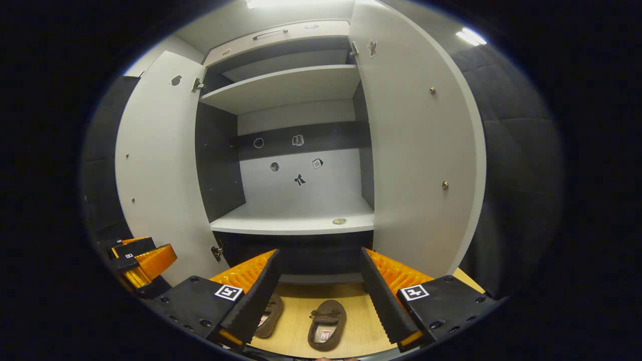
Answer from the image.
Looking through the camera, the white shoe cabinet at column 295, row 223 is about 396 mm away.
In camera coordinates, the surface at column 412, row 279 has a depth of 75 mm.
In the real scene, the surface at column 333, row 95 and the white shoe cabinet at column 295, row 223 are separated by 504 mm, point to point.
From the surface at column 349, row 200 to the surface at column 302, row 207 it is 173 mm.
